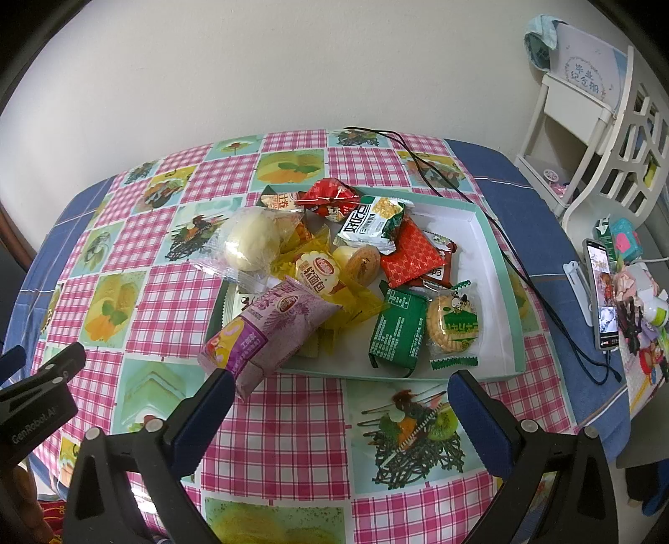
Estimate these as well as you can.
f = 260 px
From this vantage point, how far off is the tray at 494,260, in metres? I'd say 0.265 metres.
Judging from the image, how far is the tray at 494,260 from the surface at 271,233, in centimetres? I get 24.9 centimetres.
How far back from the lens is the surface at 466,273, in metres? I'd estimate 0.271 metres.
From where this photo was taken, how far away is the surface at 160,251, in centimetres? The surface at 160,251 sits about 29.2 centimetres away.
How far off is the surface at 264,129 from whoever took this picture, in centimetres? Depth: 44.8 centimetres.
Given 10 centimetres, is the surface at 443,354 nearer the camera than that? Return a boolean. false
